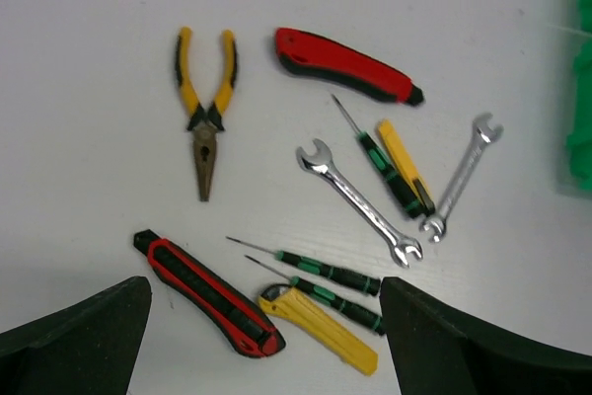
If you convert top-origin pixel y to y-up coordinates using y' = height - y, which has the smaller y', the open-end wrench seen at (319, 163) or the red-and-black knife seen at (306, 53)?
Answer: the open-end wrench
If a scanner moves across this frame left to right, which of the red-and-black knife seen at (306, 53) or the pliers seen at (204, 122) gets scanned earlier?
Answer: the pliers
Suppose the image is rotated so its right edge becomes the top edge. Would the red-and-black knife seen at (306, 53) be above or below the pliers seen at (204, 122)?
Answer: above
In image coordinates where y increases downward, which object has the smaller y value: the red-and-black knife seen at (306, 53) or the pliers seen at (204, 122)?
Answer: the red-and-black knife
